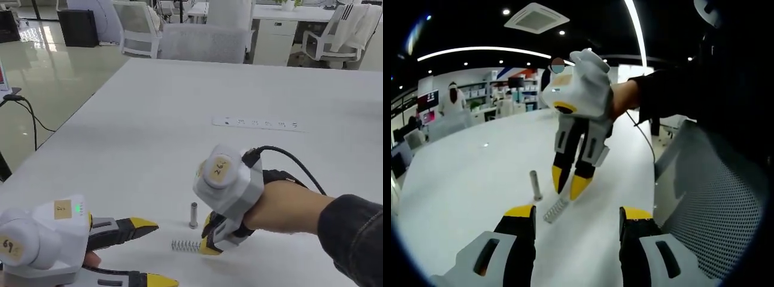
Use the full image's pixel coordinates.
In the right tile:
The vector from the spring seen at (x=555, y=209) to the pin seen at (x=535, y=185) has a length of 5.3 cm.
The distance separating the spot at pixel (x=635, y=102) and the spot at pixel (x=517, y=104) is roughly 330.2 cm.
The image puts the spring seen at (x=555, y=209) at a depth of 18.4 cm.
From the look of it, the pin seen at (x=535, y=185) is 19.2 cm from the camera.
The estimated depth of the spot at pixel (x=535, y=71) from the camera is 460.5 cm.
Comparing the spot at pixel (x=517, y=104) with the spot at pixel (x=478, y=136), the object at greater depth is the spot at pixel (x=517, y=104).
